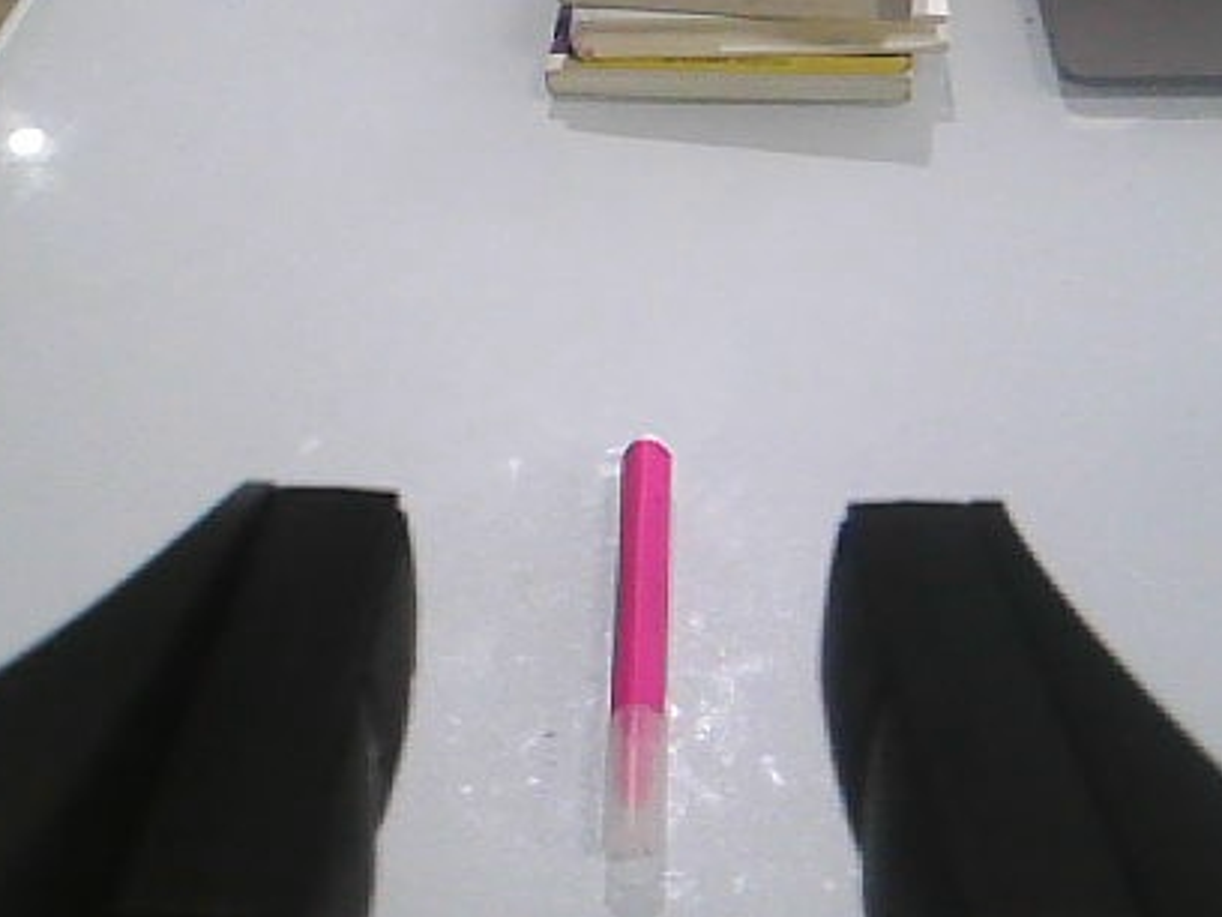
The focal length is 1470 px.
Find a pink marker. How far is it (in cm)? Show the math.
Pixel: (639, 681)
Edges: (633, 859), (647, 439)
Span in pixels = √((647 − 633)² + (859 − 439)²) = 420 px
Physical span ≈ 12.6 cm
Depth = focal length × physical span ÷ span in pixels = 1470 × 12.6 ÷ 420 = 44.1 cm
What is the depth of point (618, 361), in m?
0.514
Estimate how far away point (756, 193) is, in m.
0.577
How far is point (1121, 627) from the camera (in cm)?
42.7
